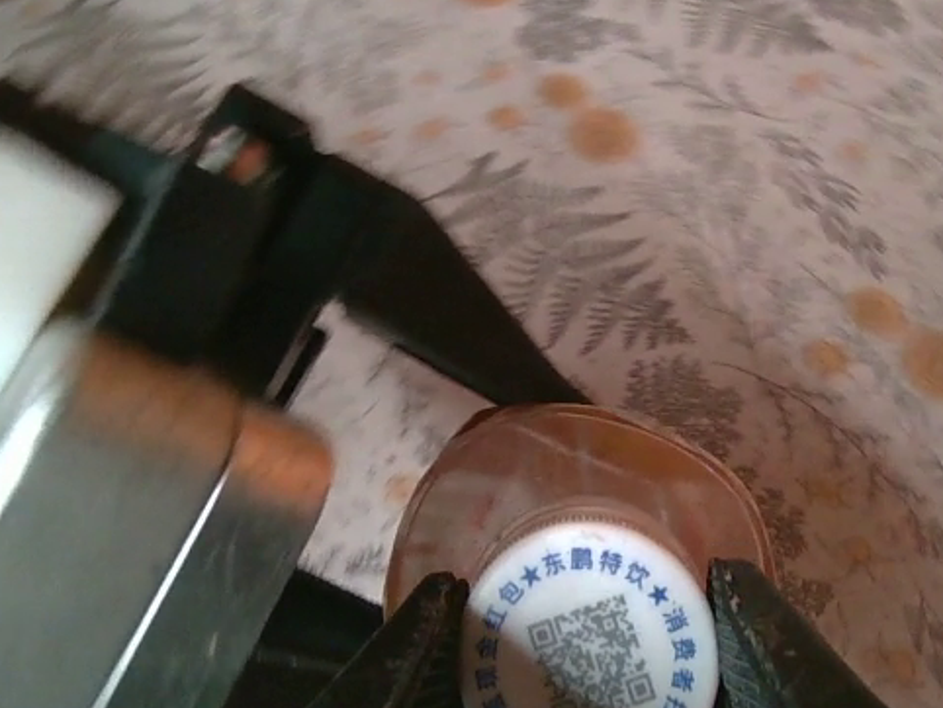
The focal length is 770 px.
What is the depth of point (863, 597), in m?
0.313
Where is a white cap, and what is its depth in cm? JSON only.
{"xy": [619, 630], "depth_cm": 7.2}
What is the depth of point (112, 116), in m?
0.428
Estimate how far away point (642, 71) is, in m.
0.454
